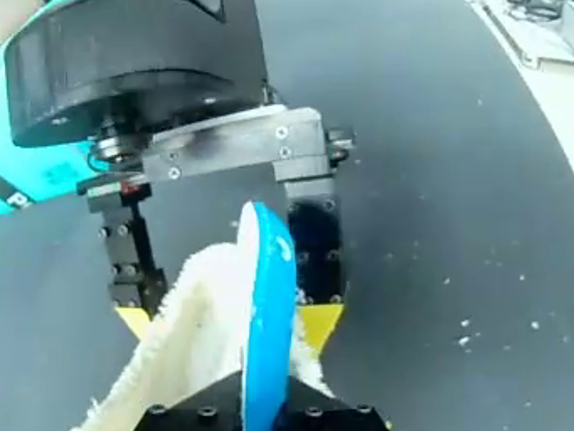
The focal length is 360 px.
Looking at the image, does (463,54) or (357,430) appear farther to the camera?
(463,54)

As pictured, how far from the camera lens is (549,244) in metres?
0.18

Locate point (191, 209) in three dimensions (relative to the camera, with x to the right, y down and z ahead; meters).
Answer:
(-0.070, -0.005, 0.256)

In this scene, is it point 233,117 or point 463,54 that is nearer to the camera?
point 233,117

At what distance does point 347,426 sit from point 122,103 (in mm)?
102

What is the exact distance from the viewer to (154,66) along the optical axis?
0.08 meters

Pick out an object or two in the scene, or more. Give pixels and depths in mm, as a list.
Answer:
- white blue-edged foam insole (266, 293): 94 mm

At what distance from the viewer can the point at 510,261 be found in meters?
0.18

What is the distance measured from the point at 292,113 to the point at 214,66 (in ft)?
0.12

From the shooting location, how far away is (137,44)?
7.6 centimetres

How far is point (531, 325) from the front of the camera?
0.16 metres

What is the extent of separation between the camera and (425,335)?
170 millimetres

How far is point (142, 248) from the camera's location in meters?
0.16

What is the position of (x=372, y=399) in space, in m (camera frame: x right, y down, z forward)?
(0.045, 0.091, 0.158)

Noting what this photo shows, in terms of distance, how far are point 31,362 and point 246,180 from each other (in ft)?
0.75

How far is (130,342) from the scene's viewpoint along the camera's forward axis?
0.21 metres

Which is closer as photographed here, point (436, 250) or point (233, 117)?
point (233, 117)

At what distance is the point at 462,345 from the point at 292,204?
0.387 feet
